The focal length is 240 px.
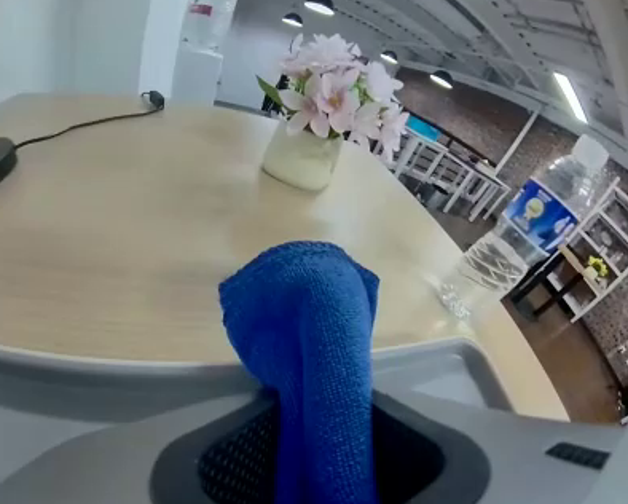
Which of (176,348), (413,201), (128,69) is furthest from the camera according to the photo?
(128,69)

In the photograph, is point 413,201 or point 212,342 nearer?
point 212,342

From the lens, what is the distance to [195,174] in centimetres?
27.5

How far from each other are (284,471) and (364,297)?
3.20 inches

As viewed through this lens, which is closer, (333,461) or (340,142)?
(333,461)

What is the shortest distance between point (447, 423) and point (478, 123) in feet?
21.00

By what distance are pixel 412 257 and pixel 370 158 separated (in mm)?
419

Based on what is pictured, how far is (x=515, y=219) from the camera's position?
191mm

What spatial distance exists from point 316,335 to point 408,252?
26.5 cm

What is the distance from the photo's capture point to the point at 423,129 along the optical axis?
2948mm

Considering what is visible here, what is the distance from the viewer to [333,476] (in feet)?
0.21

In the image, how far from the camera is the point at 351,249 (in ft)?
0.89

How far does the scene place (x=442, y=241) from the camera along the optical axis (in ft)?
1.30

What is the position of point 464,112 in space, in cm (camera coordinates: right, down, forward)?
(345.5, -325.0, 464.4)

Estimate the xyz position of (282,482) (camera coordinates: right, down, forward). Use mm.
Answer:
(-12, 94, 74)

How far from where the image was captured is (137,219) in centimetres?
18.9

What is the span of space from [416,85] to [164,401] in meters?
7.48

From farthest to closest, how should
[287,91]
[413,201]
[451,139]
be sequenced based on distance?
[451,139] > [413,201] > [287,91]

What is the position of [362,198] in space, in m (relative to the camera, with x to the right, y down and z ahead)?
(0.082, -0.090, 0.397)

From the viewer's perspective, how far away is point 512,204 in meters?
0.20

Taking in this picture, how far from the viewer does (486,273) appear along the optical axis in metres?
0.22

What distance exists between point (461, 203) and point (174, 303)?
4.73m
